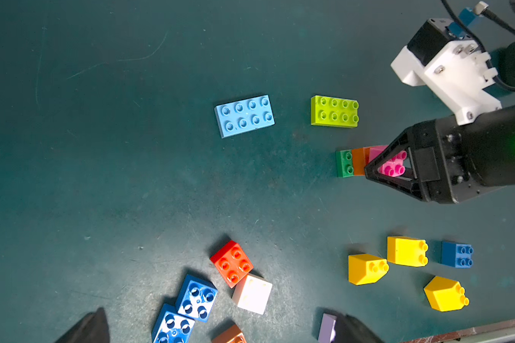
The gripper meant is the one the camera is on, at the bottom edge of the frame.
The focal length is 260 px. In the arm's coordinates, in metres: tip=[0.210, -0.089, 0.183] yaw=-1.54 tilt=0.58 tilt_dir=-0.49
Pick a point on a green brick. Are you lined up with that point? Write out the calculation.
Green brick: at (345, 170)
Spot straight below the gripper: (168, 245)
Gap right in the image ≈ 0.210 m
Gap up in the image ≈ 0.074 m
Image right, in the arm's axes = (cos(yaw), sin(yaw)) = (cos(-1.54), sin(-1.54)) = (0.031, -1.000)
Image up, in the arm's axes = (-sin(yaw), cos(yaw)) = (1.000, 0.031)
Move = gap right * image right + gap up * image up = 0.210 * (0.031, -1.000) + 0.074 * (1.000, 0.031) = (0.081, -0.208) m
Goal = tip + move = (0.210, -0.089) + (0.081, -0.208) = (0.291, -0.297) m
Distance to move = sqrt(0.081^2 + (-0.208)^2) = 0.223 m
Lined up (within 0.02 m)? 0.223 >= 0.02, so no
